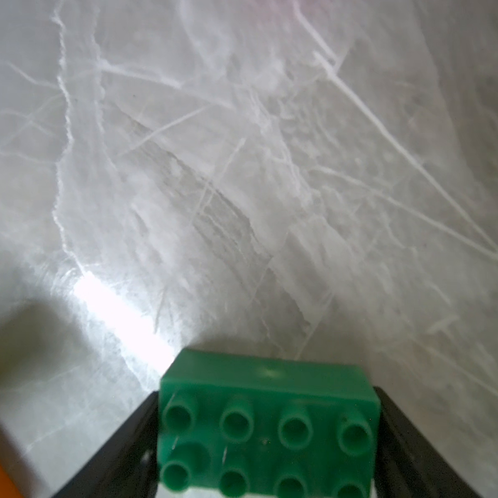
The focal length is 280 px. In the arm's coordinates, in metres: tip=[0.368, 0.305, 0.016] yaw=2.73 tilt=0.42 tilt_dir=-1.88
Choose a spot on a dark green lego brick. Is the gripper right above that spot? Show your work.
Dark green lego brick: at (267, 425)
Going straight down, the gripper lands at: (260, 407)
Offset right in the image: about 0.002 m
Offset up in the image: about 0.005 m (measured parallel to the ground, though from here the point appears below the landing spot)
Image right, in the arm's axes = (cos(yaw), sin(yaw)) = (cos(2.73), sin(2.73)) = (-0.916, 0.400)
Image up, in the arm's axes = (-sin(yaw), cos(yaw)) = (-0.400, -0.916)
Move = offset right * image right + offset up * image up = 0.002 * (-0.916, 0.400) + 0.005 * (-0.400, -0.916) = (-0.004, -0.004) m
Goal = tip + move = (0.368, 0.305) + (-0.004, -0.004) = (0.364, 0.301) m
Length of the move = sqrt((-0.004)^2 + (-0.004)^2) = 0.006 m
Lined up (within 0.02 m)? 0.006 < 0.02, so yes
